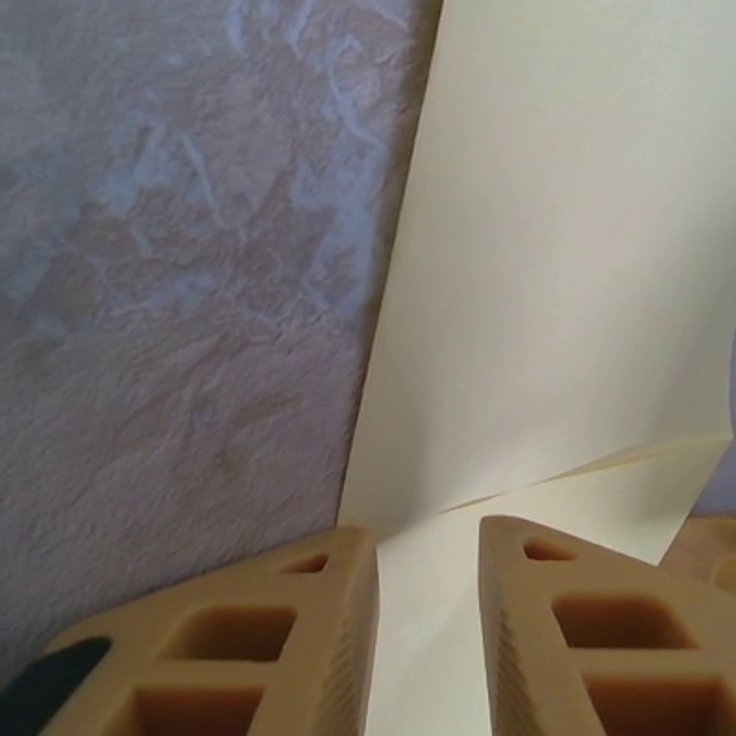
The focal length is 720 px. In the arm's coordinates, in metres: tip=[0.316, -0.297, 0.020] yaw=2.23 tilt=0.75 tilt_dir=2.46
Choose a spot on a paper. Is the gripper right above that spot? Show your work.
Paper: at (644, 4)
Spot straight below the gripper: (398, 536)
Offset right in the image ~ 0.043 m
Offset up in the image ~ 0.069 m
Image right, in the arm's axes = (cos(yaw), sin(yaw)) = (cos(2.23), sin(2.23)) = (-0.612, 0.790)
Image up, in the arm's axes = (-sin(yaw), cos(yaw)) = (-0.790, -0.612)
Move = offset right * image right + offset up * image up = 0.043 * (-0.612, 0.790) + 0.069 * (-0.790, -0.612) = (-0.081, -0.008) m
New position = tip + move = (0.316, -0.297) + (-0.081, -0.008) = (0.235, -0.305) m
Distance to move = sqrt((-0.081)**2 + (-0.008)**2) = 0.081 m
Lined up (within 0.02 m)? 0.081 >= 0.02, so no
